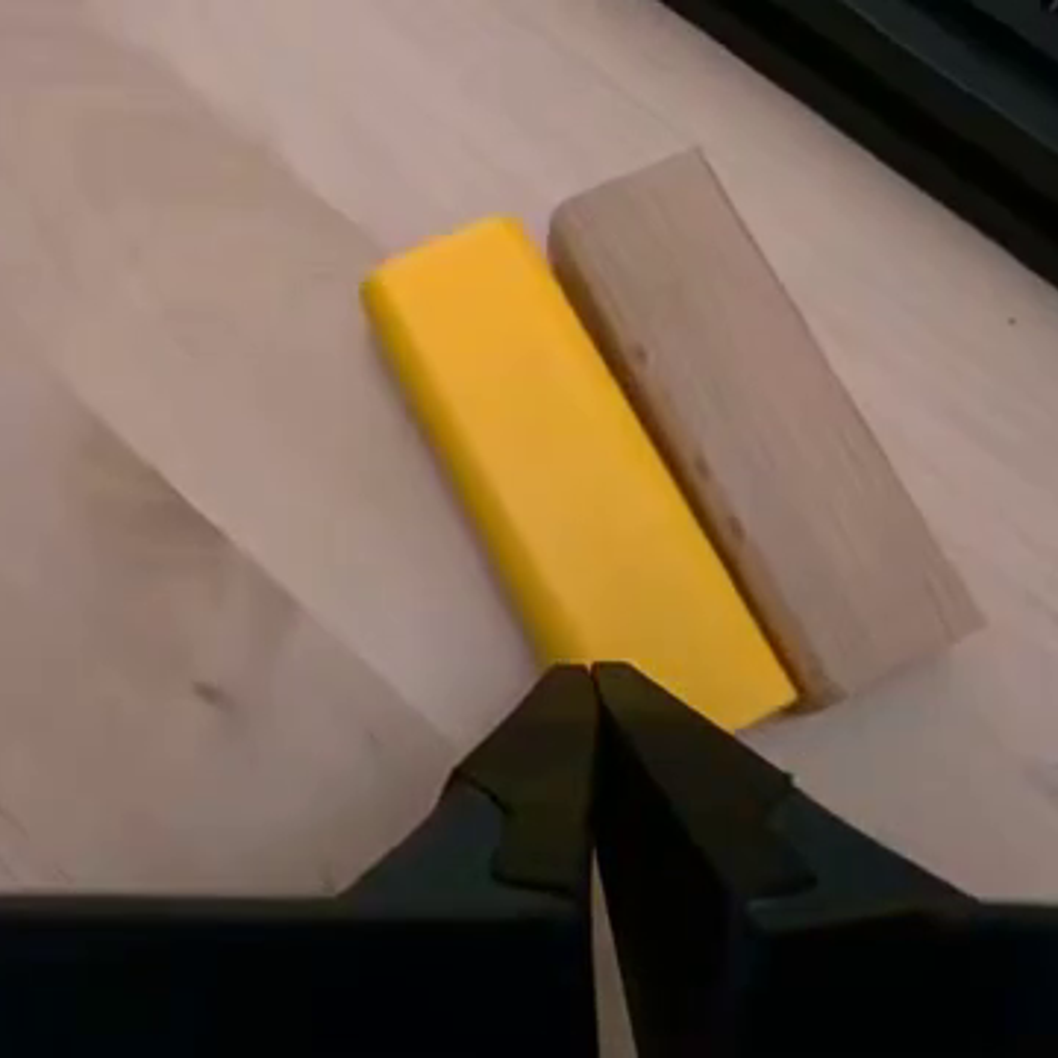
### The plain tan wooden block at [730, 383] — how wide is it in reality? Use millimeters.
25 millimeters.

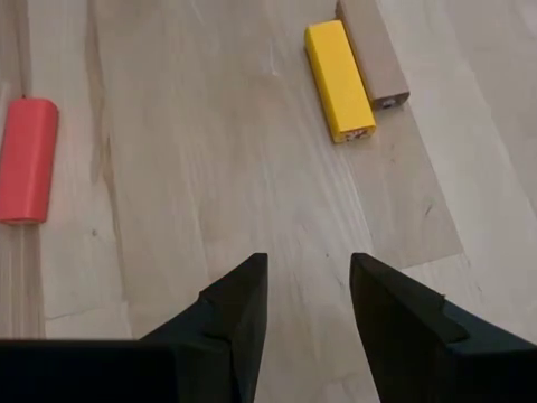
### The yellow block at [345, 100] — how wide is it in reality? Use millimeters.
25 millimeters.

